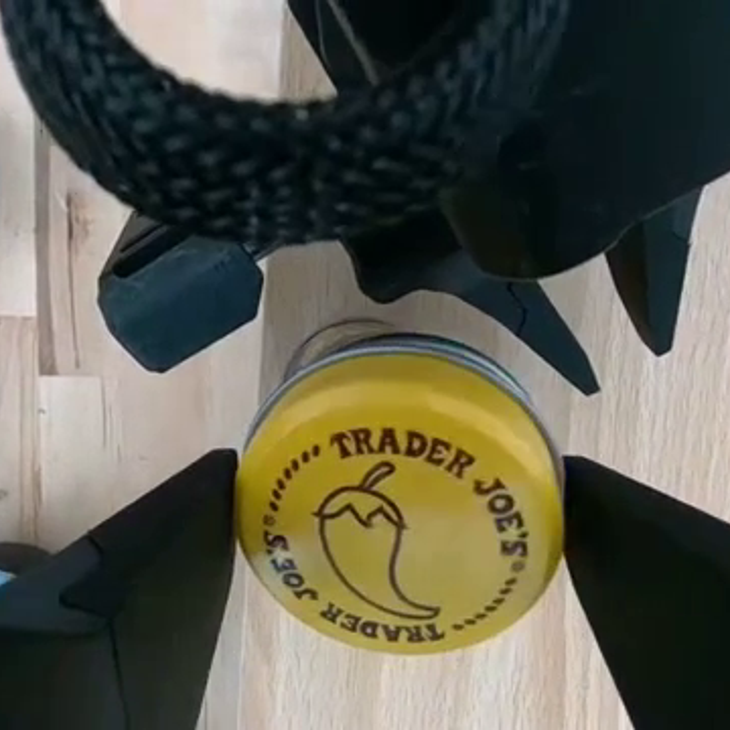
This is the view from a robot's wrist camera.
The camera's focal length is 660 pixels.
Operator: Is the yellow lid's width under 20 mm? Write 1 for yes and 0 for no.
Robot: 0
